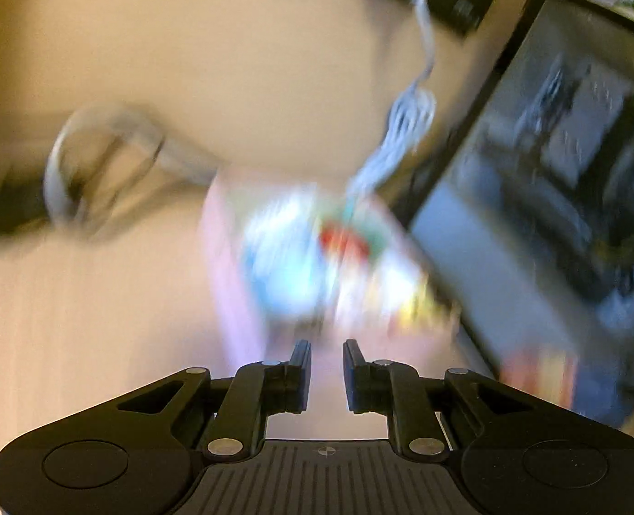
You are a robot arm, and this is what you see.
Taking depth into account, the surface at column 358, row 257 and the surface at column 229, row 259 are 11.4 centimetres apart.
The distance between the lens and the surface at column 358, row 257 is 30.7 centimetres.
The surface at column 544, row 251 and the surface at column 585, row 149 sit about 11.4 centimetres from each other.
